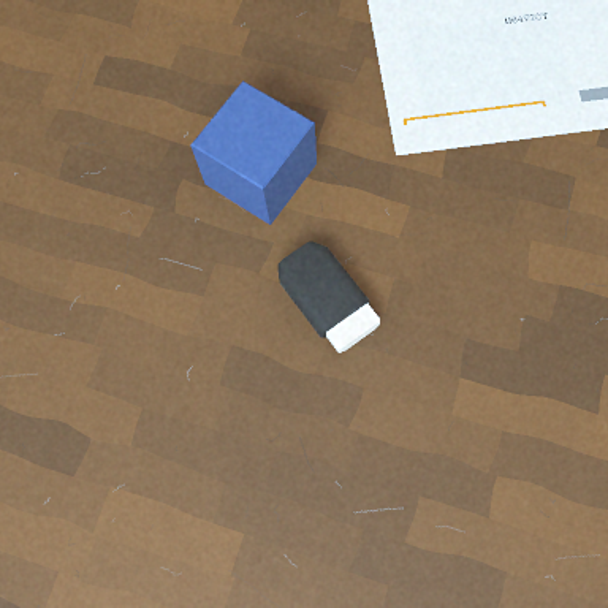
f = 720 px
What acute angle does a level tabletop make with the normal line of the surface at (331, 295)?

90 deg.

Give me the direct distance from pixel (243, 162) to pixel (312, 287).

5.5 cm.

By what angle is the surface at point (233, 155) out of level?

1 deg.

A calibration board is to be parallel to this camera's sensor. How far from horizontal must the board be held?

18 deg.

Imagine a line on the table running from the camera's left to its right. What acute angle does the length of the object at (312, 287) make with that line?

54 deg.

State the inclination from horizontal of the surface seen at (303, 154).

90 deg.

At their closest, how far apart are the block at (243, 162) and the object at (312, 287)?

1.9 cm.

